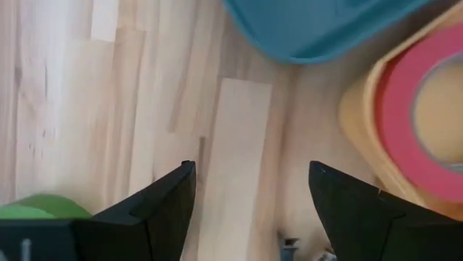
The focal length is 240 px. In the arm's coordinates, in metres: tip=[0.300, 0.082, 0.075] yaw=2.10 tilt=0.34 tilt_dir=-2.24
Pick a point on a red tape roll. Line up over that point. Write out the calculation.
Red tape roll: pixel (436, 178)
Where the gripper would land: (259, 152)
Offset right in the image ~ 0.117 m
Offset up in the image ~ -0.013 m
Image right, in the arm's axes = (cos(yaw), sin(yaw)) = (cos(2.10), sin(2.10)) = (-0.505, 0.863)
Image up, in the arm's axes = (-sin(yaw), cos(yaw)) = (-0.863, -0.505)
Move = offset right * image right + offset up * image up = 0.117 * (-0.505, 0.863) + (-0.013) * (-0.863, -0.505) = (-0.048, 0.108) m
Goal = tip + move = (0.300, 0.082) + (-0.048, 0.108) = (0.252, 0.190) m
Distance to move = sqrt((-0.048)**2 + 0.108**2) = 0.118 m
Lined up already (within 0.02 m)? 0.118 >= 0.02, so no
